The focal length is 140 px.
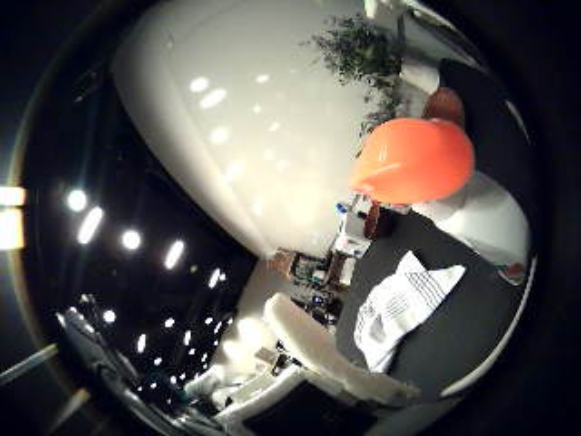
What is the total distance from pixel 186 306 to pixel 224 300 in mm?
1878

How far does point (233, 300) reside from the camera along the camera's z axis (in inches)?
207.42

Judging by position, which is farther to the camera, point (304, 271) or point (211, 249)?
point (211, 249)

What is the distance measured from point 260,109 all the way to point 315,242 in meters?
1.684

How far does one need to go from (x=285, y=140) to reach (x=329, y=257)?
158.9 centimetres

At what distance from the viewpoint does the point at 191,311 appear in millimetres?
3135

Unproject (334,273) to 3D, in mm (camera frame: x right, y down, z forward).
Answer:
(544, 680, 1502)

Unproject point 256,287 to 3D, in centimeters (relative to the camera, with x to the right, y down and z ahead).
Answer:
(-145.4, 332.2, 579.8)

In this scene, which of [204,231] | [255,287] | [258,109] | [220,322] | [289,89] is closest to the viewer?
[289,89]

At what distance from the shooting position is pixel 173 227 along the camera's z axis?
273.5 centimetres

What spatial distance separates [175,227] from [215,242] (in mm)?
1500

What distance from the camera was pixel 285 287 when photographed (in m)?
5.516

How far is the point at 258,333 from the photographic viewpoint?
4430 mm

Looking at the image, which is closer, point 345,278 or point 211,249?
point 345,278

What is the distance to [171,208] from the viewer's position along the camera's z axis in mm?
2628

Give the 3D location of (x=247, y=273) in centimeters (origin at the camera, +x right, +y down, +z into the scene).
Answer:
(-191.8, 272.2, 605.5)

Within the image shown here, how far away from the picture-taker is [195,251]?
3408 mm

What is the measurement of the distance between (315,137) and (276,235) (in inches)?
69.14

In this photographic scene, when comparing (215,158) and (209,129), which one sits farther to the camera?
(215,158)

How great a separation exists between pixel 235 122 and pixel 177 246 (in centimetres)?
290.9

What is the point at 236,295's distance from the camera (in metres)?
5.465

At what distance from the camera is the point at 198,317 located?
3.522 metres

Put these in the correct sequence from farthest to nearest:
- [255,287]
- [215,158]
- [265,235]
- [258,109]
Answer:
[255,287]
[265,235]
[215,158]
[258,109]
